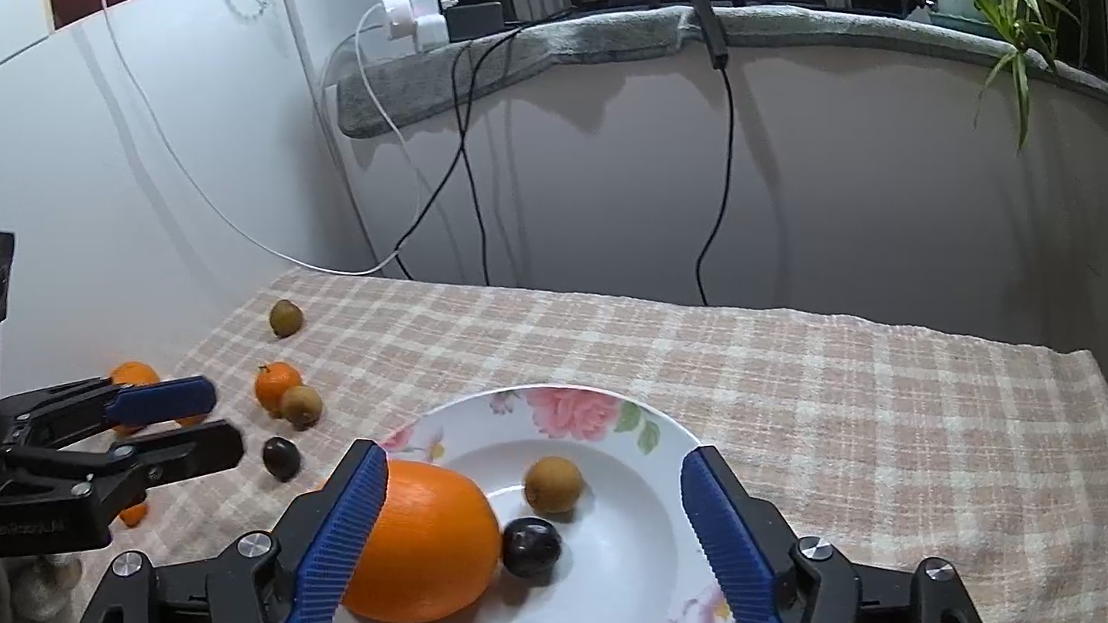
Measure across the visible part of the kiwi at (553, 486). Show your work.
Actual size ≈ 2.5 cm
Edge pixels: (525, 473), (578, 499)
Size in pixels = sqrt((578 - 525)^2 + (499 - 473)^2) = 59 px
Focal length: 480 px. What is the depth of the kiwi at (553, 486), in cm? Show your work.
Distance = focal length * actual size / size in pixels = 480 * 2.5 / 59 = 20.3 cm
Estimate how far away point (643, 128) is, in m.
0.40
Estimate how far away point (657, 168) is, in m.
0.41
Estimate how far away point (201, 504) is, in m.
0.24
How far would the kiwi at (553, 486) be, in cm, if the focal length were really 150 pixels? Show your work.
Distance = focal length * actual size / size in pixels = 150 * 2.5 / 59 = 6.4 cm
